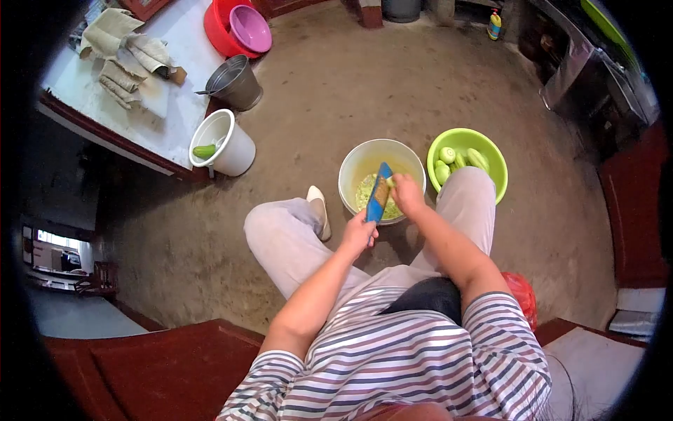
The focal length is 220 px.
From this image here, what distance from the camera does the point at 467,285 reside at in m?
0.303

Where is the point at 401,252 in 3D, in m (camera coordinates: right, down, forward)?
(0.211, 0.164, 0.821)

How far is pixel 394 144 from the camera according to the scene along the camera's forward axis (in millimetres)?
643

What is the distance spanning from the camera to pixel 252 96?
3.472ft

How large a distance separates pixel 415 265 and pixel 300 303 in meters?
0.293

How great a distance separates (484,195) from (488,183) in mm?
40

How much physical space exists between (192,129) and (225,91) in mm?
321

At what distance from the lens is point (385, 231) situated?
826mm

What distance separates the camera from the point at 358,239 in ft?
1.444

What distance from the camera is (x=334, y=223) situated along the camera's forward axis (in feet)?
2.764

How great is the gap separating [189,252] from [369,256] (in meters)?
1.064

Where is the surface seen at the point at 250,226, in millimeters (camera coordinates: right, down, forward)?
(-215, 33, 442)

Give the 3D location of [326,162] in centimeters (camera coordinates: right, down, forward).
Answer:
(-9.1, -21.6, 93.5)

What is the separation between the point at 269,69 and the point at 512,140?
161.8 centimetres

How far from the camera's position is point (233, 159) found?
815mm

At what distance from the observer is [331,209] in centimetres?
85.6

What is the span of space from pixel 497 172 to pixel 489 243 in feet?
1.379

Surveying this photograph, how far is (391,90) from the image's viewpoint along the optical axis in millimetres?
1005
